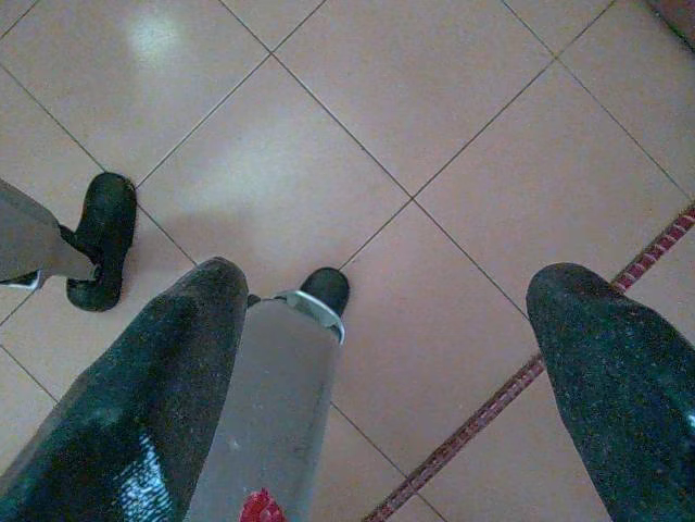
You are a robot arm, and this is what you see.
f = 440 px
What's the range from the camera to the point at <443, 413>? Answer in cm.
about 64.6 centimeters

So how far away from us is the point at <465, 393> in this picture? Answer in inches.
about 25.4 inches

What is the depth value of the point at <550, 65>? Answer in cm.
about 62.4 centimeters

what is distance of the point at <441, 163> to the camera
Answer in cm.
about 63.2 centimeters

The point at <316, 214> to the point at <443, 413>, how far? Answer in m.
about 0.347 meters

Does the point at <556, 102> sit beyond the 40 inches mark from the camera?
nope

